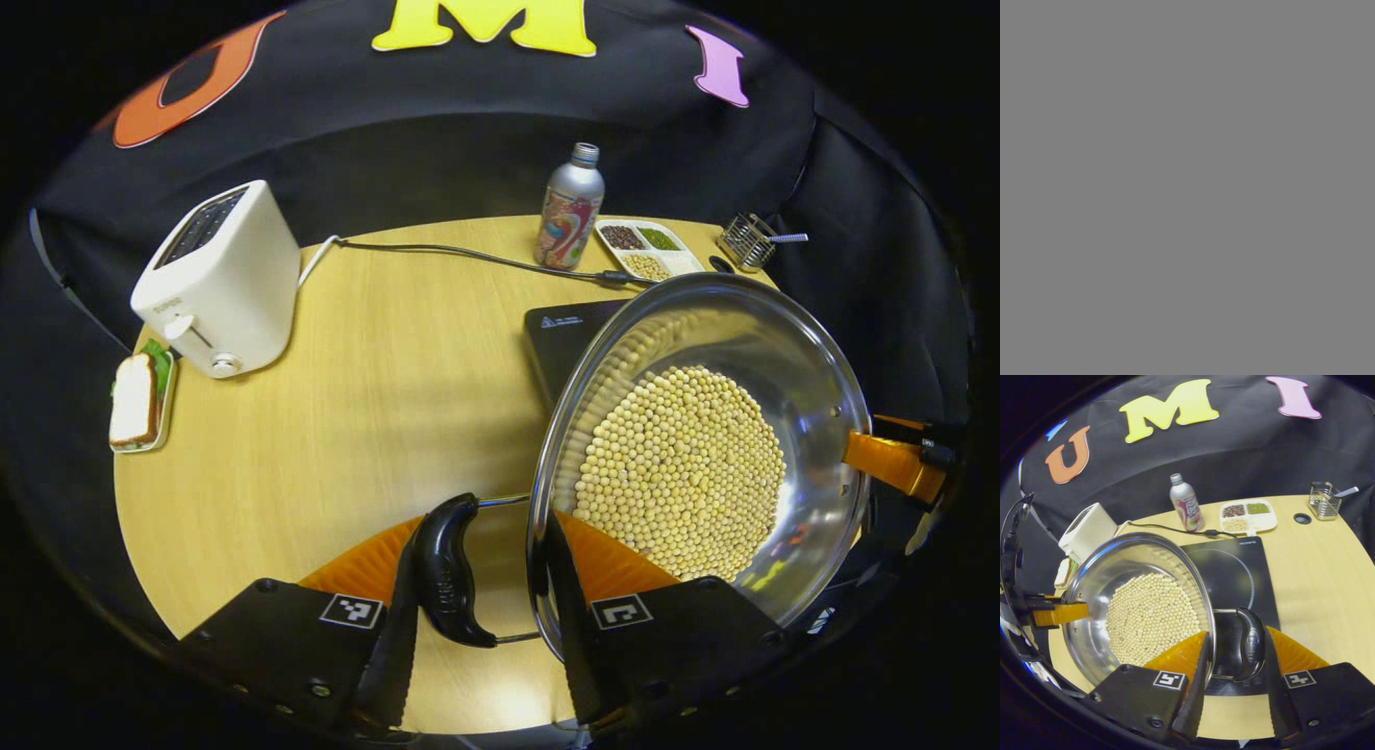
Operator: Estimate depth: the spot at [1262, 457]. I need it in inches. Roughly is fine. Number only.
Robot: 18
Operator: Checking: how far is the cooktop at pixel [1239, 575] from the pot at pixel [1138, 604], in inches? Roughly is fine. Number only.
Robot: 7
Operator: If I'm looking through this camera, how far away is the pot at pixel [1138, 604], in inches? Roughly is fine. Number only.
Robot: 9
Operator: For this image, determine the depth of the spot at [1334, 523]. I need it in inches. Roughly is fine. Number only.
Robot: 13
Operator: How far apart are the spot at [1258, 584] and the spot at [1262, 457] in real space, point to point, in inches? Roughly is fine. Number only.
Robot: 21
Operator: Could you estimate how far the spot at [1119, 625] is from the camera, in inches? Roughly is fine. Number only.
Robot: 9
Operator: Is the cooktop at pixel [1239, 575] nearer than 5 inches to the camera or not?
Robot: no
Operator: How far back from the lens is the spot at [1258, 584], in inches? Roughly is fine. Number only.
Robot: 11
